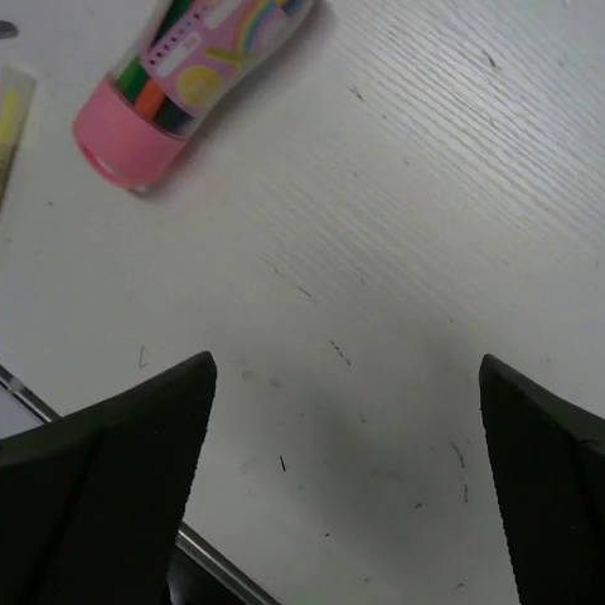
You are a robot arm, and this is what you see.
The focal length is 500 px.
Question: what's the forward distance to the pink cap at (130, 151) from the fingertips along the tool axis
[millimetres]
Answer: 110

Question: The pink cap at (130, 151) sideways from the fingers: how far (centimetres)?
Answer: 10.0 to the left

